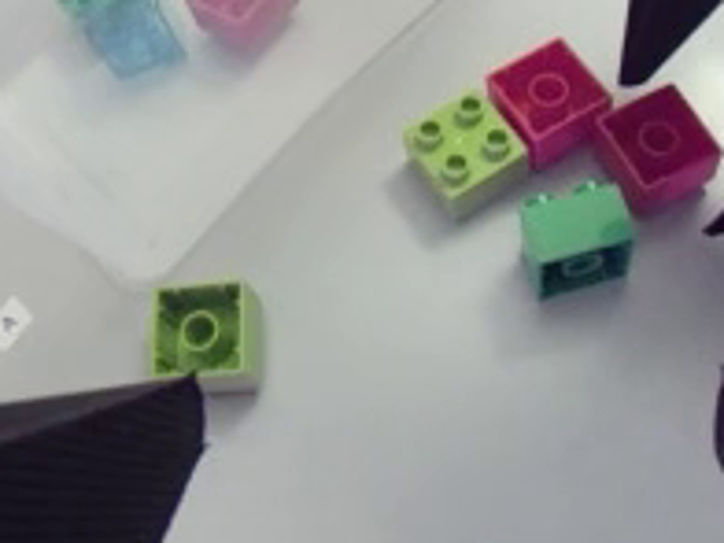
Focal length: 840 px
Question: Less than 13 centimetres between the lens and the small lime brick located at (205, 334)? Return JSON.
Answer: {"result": false}

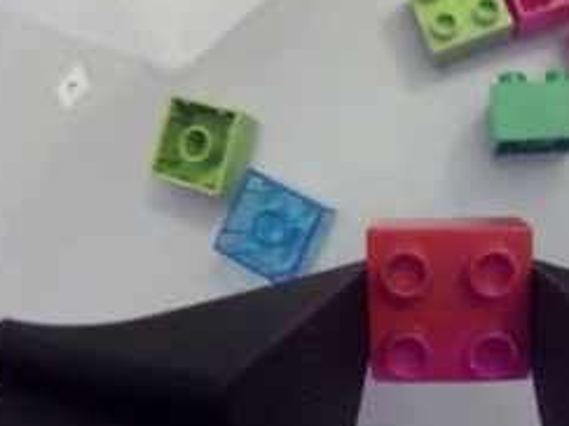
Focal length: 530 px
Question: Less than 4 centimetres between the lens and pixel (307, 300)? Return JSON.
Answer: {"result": false}

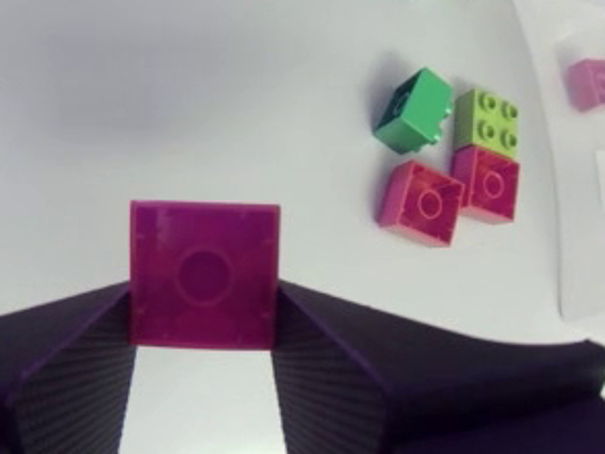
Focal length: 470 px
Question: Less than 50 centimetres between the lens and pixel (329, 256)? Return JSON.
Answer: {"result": true}

